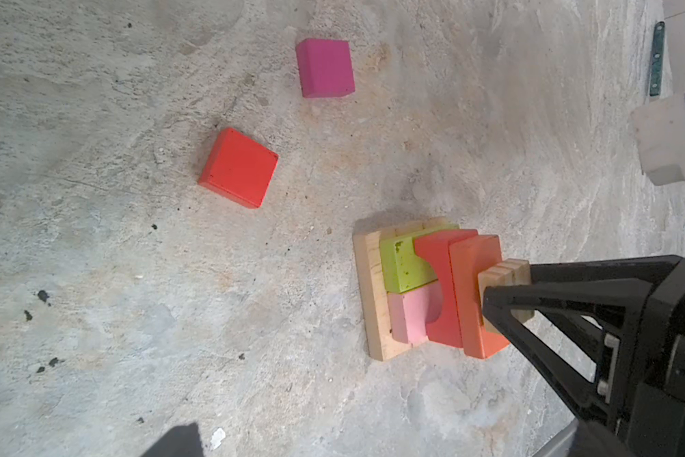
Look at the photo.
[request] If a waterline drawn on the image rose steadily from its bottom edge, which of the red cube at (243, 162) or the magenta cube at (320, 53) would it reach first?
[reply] The red cube.
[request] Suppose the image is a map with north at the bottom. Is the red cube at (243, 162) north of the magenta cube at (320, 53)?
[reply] Yes.
